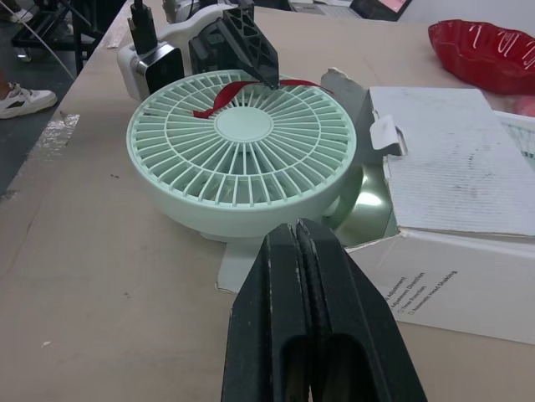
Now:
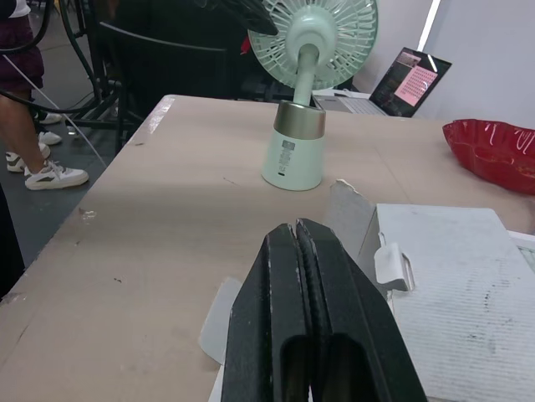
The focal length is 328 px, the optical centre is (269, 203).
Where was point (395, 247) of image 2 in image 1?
[390, 118]
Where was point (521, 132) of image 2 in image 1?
[504, 34]
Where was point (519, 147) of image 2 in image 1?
[500, 50]
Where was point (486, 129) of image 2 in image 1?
[470, 30]
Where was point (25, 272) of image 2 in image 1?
[18, 173]
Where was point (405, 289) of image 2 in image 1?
[399, 153]
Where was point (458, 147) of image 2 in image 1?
[442, 48]
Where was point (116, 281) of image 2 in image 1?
[113, 178]
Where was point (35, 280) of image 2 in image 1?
[30, 180]
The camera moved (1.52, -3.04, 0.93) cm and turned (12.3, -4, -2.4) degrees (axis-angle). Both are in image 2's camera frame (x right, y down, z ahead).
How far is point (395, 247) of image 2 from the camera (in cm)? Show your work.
Same point in image 1: (390, 118)
Lens distortion: small
Corrected for the turn = (390, 118) rotated by (-12.3, 4, 2.4) degrees = (415, 194)
Shift in y = 194 - 247 = -53 px
Pixels from centre = 194 - 203 = -9 px
Depth = (focal length * move down - pixels from centre * move ahead) / shift = (328 * (-3.04) - (-9) * 0.93) / (-53) = (-997.12 - (-8.37)) / (-53) = -988.75 / (-53) = 18.7 cm
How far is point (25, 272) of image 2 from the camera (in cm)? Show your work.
Same point in image 1: (18, 173)
Lens distortion: too large to triangulate
Depth: about 25.6 cm
